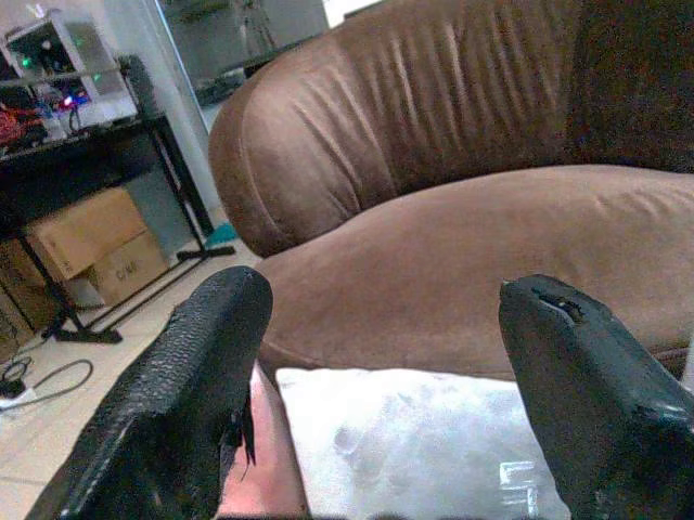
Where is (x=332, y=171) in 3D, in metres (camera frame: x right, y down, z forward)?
(-0.037, -0.165, 0.816)

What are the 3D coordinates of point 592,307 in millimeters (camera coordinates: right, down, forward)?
(42, 8, 77)

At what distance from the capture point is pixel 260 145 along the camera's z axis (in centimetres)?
73.3

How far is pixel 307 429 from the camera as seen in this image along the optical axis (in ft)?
1.362

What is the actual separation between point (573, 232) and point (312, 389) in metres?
0.328

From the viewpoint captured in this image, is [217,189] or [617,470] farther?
[217,189]

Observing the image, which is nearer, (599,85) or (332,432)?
(332,432)

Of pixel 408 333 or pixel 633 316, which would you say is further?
pixel 408 333

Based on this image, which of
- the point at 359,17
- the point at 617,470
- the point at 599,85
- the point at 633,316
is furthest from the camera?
the point at 359,17

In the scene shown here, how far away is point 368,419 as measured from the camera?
0.377 meters

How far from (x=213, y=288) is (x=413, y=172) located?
0.812 m

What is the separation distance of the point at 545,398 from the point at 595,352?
0.017 m

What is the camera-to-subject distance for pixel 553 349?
0.077m

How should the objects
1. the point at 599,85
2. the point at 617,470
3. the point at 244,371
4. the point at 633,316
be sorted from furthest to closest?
the point at 599,85, the point at 633,316, the point at 244,371, the point at 617,470

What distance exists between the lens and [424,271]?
1.659ft

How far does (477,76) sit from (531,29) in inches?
4.37

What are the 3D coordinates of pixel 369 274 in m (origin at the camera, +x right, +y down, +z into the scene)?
(0.021, 0.016, 0.539)

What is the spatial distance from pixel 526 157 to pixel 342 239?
1.291ft

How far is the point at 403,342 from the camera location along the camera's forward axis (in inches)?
17.87

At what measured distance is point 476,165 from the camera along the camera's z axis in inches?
32.91

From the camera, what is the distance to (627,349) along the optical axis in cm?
6.7

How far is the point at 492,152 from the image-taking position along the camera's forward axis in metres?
0.819
